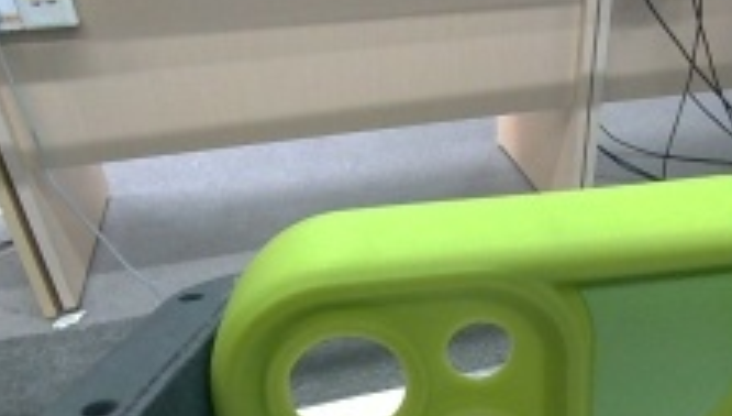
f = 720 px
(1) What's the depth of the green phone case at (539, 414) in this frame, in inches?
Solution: 3.0 in
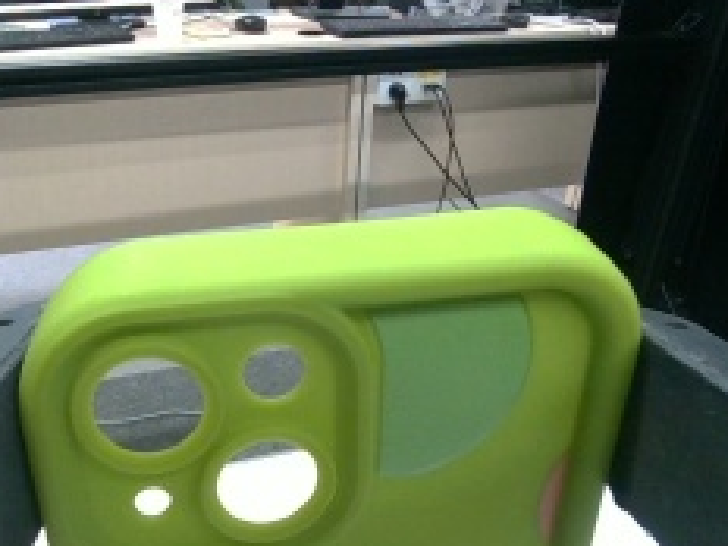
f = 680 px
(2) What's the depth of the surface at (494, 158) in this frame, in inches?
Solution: 71.9 in
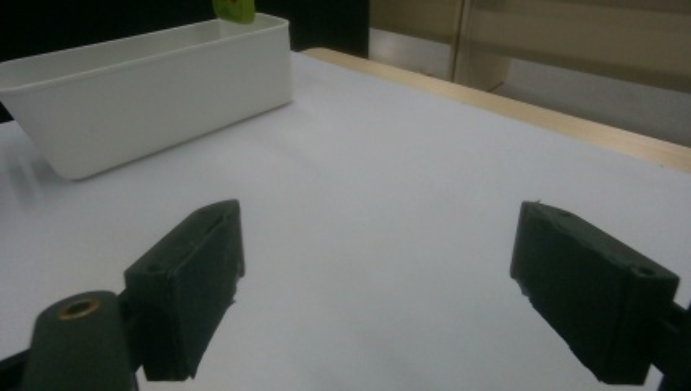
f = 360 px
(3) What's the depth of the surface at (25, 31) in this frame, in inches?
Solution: 22.9 in
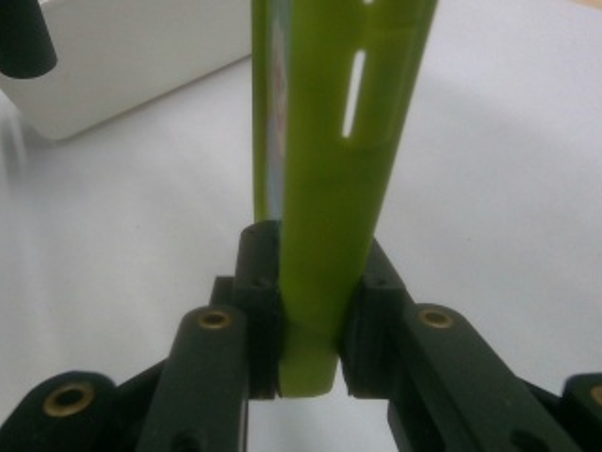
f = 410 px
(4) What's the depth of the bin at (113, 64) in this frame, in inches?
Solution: 11.4 in
